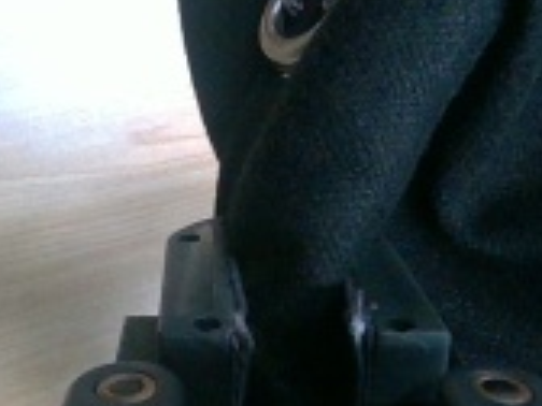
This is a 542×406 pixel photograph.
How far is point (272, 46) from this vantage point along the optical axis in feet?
0.393

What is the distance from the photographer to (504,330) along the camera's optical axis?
0.117 metres

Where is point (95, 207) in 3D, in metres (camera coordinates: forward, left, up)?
(0.307, 0.079, -0.002)

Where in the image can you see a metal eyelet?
(314, 4)

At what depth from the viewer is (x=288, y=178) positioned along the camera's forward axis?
0.091 metres

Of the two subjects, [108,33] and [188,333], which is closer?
[188,333]

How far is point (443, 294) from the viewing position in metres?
0.121

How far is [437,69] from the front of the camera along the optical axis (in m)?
0.092

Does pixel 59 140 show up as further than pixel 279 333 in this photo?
Yes

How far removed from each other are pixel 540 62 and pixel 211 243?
5.3cm

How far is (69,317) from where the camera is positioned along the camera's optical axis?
0.290m

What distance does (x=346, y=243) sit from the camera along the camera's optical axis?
91 mm

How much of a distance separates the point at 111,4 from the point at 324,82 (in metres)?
0.266

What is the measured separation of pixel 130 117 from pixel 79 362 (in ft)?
0.380

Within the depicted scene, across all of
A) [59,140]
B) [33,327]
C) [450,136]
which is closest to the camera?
[450,136]

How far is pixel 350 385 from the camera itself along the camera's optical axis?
83 mm

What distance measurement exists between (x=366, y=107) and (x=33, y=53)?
9.71 inches

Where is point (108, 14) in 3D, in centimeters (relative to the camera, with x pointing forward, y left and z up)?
(32.9, 7.7, 8.8)
